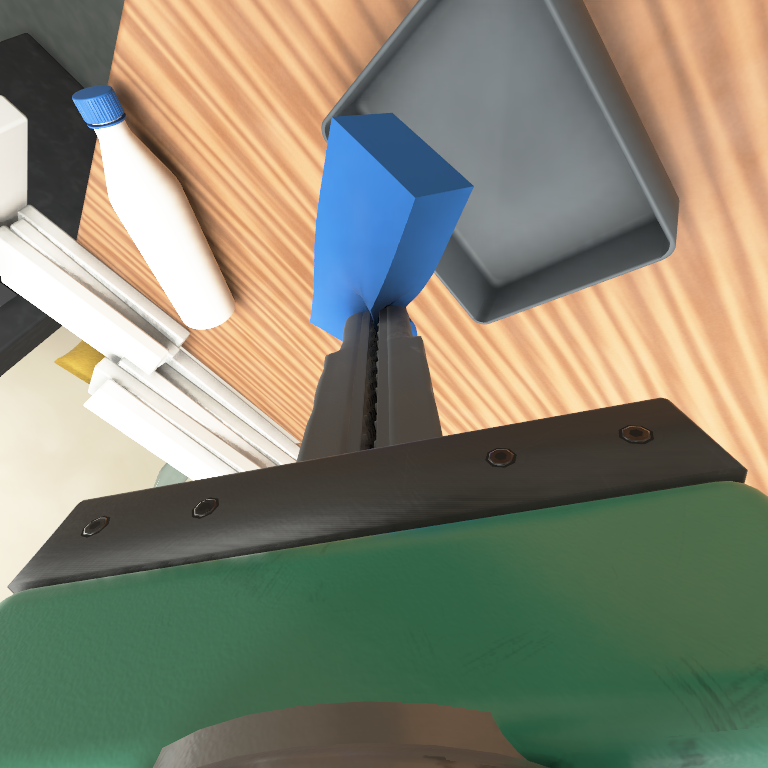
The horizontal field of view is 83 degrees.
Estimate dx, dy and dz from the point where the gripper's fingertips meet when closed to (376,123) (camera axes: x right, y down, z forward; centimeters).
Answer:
(-0.1, -6.7, -4.0)

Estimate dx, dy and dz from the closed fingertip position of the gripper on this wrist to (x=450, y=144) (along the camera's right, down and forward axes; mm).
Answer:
(46, -141, 104)

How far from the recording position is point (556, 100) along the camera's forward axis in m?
0.246

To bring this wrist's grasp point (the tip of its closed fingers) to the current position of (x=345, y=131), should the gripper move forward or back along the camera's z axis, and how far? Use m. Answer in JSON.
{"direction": "back", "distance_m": 0.048}

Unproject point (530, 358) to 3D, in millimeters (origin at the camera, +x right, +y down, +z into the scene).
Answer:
(140, -24, 411)

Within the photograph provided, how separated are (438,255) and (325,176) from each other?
0.161 feet

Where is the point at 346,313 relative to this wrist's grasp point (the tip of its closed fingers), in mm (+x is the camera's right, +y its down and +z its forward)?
(-15, -10, 1)

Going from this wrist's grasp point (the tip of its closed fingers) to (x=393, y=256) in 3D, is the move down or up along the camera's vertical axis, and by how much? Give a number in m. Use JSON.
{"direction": "up", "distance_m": 0.021}

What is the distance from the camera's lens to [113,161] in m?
0.372

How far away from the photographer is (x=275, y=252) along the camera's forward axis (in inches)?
17.69

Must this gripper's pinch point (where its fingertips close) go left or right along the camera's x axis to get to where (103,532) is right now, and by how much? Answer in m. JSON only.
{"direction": "left", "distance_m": 0.047}

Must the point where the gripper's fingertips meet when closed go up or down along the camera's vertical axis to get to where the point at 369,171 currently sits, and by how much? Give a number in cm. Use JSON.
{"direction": "up", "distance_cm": 4.6}

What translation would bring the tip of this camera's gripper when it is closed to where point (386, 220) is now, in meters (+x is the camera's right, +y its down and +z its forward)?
(0.002, -0.031, -0.047)

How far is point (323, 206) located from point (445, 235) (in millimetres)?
48

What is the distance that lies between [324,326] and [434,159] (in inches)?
3.34

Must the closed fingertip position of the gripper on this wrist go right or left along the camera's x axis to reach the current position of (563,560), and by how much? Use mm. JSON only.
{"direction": "right", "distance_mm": 22}

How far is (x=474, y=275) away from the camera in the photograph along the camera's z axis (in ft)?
1.133

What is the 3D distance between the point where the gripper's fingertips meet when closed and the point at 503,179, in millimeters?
180

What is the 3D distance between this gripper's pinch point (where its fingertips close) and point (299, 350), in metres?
0.410

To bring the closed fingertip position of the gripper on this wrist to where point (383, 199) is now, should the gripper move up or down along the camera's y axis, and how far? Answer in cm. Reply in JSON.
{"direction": "up", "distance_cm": 3.7}
